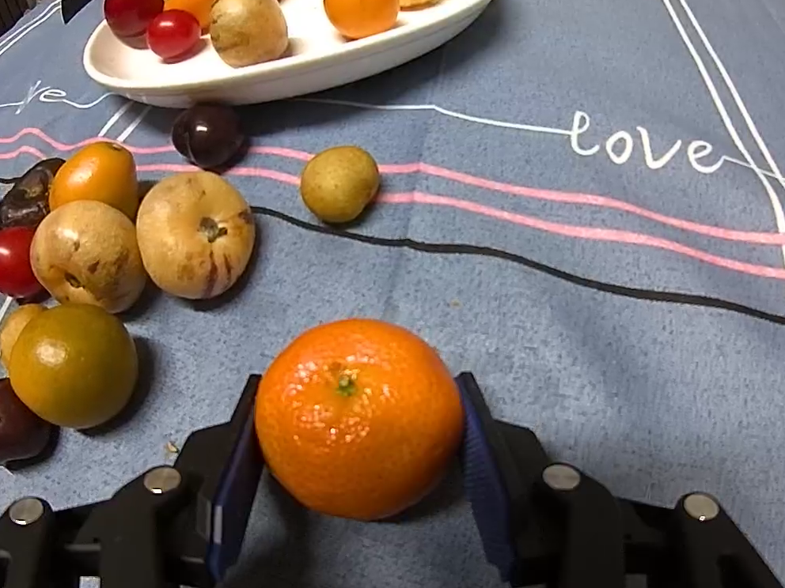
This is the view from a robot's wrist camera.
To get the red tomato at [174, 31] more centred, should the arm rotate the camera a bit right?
no

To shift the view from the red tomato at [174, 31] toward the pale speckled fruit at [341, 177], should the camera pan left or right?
right

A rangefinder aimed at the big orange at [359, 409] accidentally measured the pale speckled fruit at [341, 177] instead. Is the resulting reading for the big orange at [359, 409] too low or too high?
too high

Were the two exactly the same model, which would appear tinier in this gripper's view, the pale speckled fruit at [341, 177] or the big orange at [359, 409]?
the pale speckled fruit

